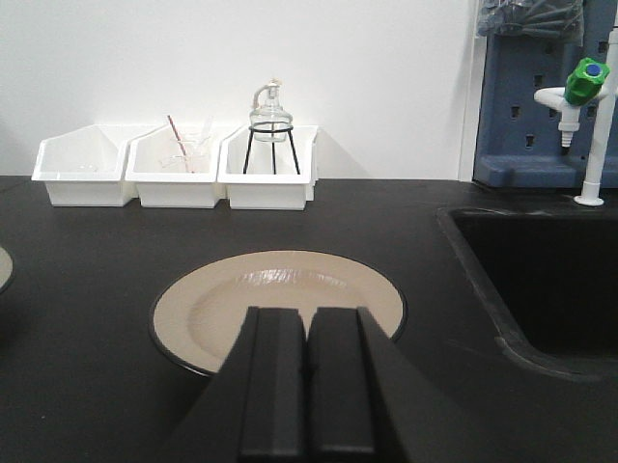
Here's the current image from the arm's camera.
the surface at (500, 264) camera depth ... 75.8 cm.
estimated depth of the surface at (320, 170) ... 100.3 cm.
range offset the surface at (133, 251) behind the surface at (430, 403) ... 57.2 cm.
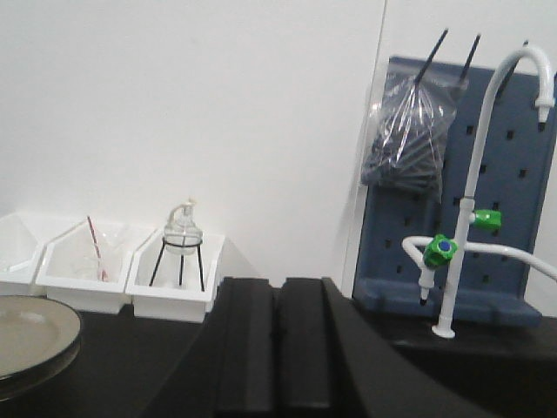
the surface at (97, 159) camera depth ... 95.1 cm.
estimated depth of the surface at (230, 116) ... 92.9 cm.
